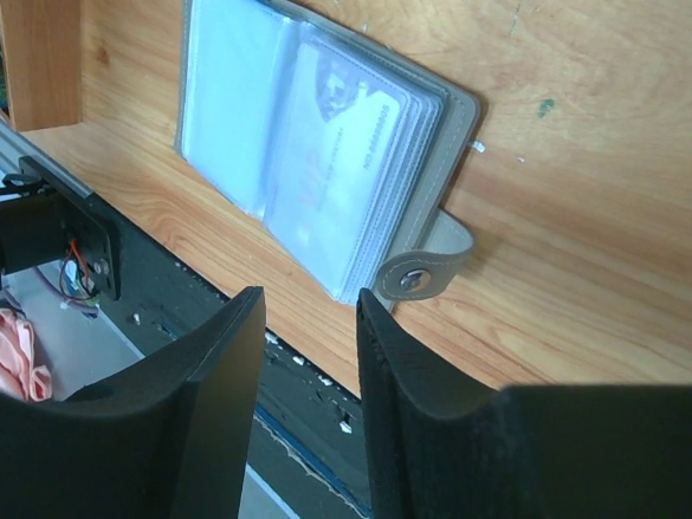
Q1. How far left or right of the fingertips is the card holder located at column 325, row 131 (cm)? Format: JSON Positive means right.
A1. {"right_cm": 0.6}

Q2. Does the strap located at column 416, row 273 lie left or right of the jaws? Format: JSON
A2. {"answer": "right"}

